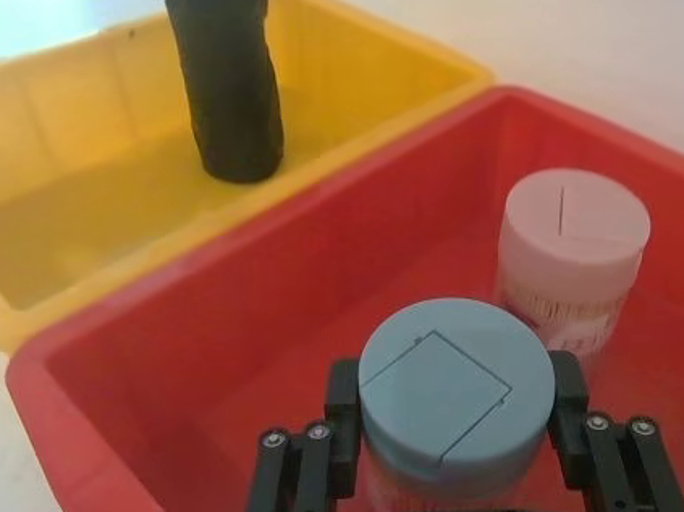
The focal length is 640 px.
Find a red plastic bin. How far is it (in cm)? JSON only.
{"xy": [144, 398], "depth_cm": 20.9}
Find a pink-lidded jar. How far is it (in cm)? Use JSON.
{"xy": [576, 226], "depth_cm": 20.4}
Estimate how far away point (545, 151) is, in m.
0.298
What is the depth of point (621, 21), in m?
0.331
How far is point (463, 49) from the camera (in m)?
0.410
